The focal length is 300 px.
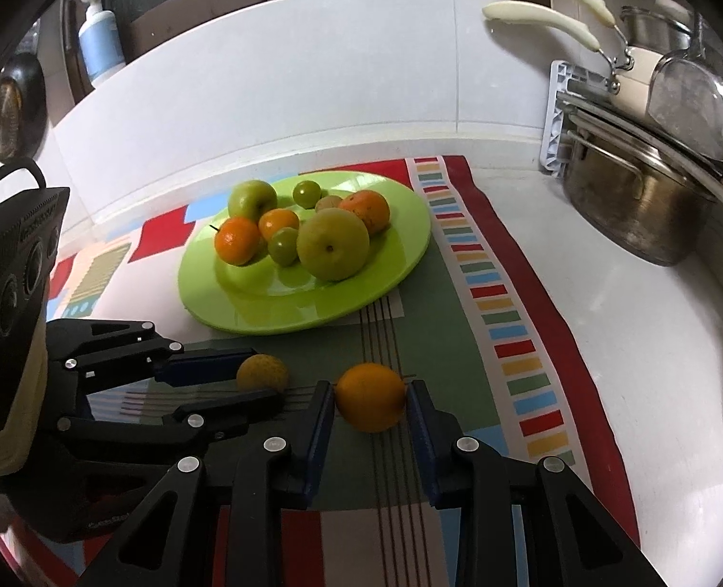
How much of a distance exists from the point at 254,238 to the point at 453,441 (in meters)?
0.21

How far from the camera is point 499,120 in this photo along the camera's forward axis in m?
0.31

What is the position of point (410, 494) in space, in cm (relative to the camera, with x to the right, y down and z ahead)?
(2.2, 9.2, 11.2)

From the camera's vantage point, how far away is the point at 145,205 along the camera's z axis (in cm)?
33.2

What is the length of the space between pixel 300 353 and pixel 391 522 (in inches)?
4.32

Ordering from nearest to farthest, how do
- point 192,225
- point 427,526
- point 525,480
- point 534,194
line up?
point 525,480
point 427,526
point 534,194
point 192,225

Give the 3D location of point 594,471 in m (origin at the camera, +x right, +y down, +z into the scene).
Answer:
(0.123, 0.092, 0.097)

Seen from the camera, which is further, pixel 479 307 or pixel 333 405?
pixel 479 307

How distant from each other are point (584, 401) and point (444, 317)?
10.5 centimetres

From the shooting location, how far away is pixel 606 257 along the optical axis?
208 millimetres

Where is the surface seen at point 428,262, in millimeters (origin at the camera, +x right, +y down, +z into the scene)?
(51, -24, 219)

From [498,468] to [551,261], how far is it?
0.20 metres

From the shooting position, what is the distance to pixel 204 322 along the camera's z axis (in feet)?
0.58

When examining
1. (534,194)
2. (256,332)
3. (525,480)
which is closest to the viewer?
(525,480)

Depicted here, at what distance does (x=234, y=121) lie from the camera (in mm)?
292

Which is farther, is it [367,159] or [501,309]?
[367,159]

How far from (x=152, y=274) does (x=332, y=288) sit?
0.730ft

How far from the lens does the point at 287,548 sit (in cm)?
9.6

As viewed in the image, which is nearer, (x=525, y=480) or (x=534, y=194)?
(x=525, y=480)

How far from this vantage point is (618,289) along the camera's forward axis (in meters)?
0.18

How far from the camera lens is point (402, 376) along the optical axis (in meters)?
0.16

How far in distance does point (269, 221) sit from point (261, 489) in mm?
212

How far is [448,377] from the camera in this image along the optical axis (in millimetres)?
152
